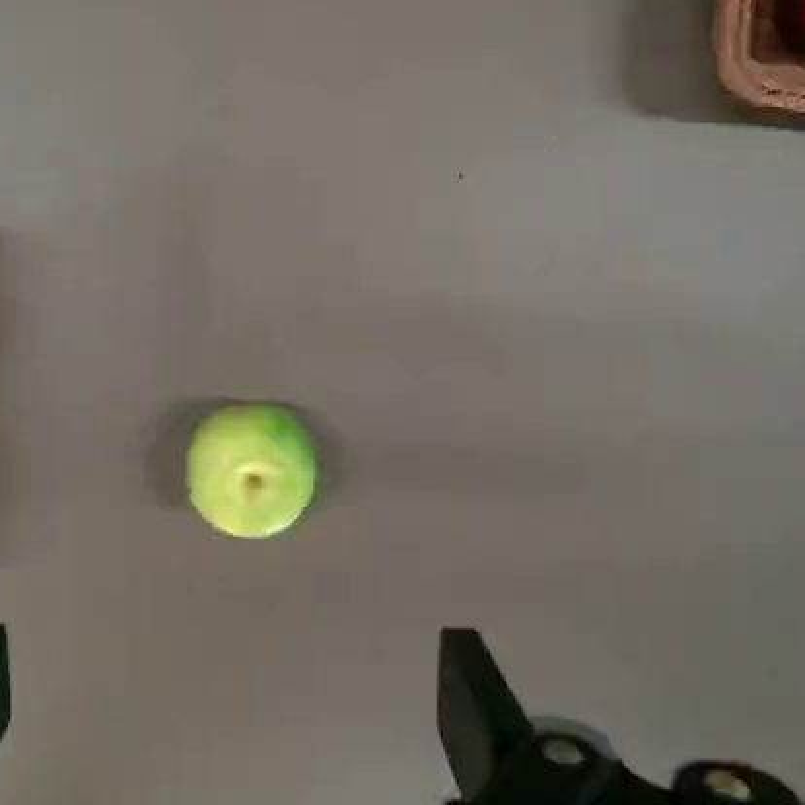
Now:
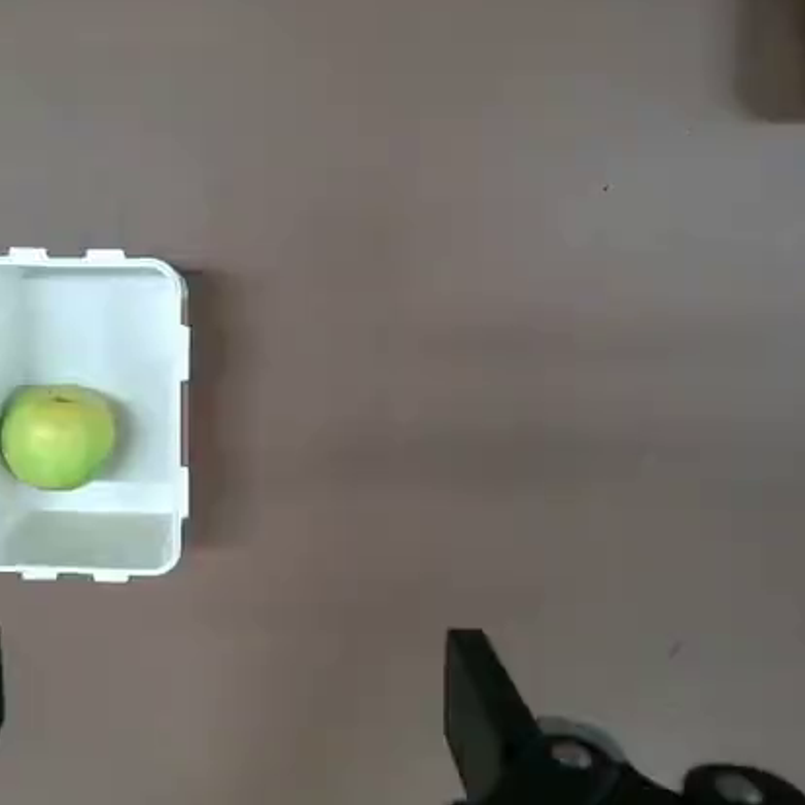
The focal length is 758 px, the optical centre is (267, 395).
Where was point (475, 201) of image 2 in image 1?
[303, 173]
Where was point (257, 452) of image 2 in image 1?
[16, 459]
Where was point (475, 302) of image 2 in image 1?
[295, 298]
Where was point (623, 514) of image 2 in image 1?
[452, 562]
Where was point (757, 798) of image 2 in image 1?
on the gripper
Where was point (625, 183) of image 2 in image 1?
[483, 171]
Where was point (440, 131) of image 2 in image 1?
[265, 81]
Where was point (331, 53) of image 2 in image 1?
out of view
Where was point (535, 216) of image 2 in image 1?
[374, 200]
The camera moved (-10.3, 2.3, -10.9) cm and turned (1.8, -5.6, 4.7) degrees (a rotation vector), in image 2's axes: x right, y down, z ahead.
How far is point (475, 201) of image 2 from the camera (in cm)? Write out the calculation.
Same point in image 1: (303, 173)
Lens distortion: small
With the camera's turn undone = (303, 173) rotated by (-1.8, 5.6, -4.7) degrees = (360, 192)
Disparity in x = 360 - 475 = -115 px
Pixels from centre = 360 - 267 = 93 px
Depth = (focal length * move right - pixels from centre * move ahead) / disparity = (758 * (-10.3) - 93 * (-10.9)) / (-115) = (-7807.4 - (-1013.7)) / (-115) = -6793.7 / (-115) = 59.1 cm
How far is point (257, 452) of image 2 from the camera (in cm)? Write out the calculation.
Same point in image 1: (16, 459)
Lens distortion: small
With the camera's turn undone = (16, 459) rotated by (-1.8, 5.6, -4.7) degrees = (102, 498)
Disparity in x = 102 - 257 = -155 px
Pixels from centre = 102 - 267 = -165 px
Depth = (focal length * move right - pixels from centre * move ahead) / disparity = (758 * (-10.3) - (-165) * (-10.9)) / (-155) = (-7807.4 - 1798.5) / (-155) = -9605.9 / (-155) = 62.0 cm
